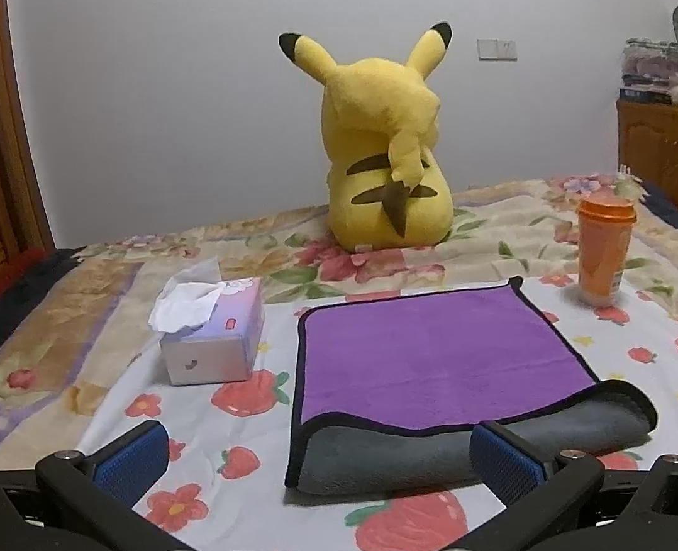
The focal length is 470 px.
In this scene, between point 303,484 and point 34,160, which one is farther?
point 34,160

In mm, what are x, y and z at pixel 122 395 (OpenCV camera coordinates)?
(-234, 127, 456)

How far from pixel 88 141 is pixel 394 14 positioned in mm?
1331

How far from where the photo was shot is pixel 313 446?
0.32 metres

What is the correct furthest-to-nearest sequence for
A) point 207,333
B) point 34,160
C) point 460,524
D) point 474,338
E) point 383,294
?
point 34,160 > point 383,294 > point 474,338 > point 207,333 > point 460,524

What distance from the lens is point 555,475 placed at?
83 millimetres

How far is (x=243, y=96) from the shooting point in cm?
170.1

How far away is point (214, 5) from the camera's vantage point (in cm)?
155.2

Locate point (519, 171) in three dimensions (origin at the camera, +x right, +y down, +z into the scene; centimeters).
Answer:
(77.5, -45.7, 187.5)

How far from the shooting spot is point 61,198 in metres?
1.78

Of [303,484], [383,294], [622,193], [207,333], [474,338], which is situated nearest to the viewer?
[303,484]

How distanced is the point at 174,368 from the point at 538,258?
0.60 m

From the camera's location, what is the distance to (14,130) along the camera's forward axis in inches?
60.24

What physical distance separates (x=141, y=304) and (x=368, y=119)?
0.49 m

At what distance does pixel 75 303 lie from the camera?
0.71m

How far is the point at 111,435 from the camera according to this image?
15.42 inches

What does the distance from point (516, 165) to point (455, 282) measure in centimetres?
139.0

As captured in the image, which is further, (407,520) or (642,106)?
(642,106)

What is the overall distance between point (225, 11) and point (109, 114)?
0.62m

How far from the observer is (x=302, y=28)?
1622 millimetres

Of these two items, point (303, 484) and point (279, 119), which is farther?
point (279, 119)

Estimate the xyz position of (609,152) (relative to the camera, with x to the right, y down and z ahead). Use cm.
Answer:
(123.7, -58.8, 184.0)

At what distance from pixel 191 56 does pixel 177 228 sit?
0.71 m
